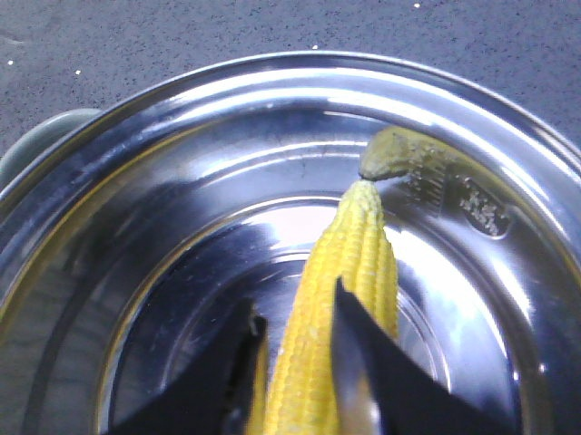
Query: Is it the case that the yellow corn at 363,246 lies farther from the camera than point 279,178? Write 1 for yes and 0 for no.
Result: 0
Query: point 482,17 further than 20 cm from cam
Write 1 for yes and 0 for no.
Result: 1
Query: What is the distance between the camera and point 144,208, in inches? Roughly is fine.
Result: The camera is 8 in from point 144,208.
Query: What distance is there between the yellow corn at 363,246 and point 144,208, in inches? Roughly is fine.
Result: They're about 4 in apart.
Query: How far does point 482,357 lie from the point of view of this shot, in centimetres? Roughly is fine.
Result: Approximately 18 cm.
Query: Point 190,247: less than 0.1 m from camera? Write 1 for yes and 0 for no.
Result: 0
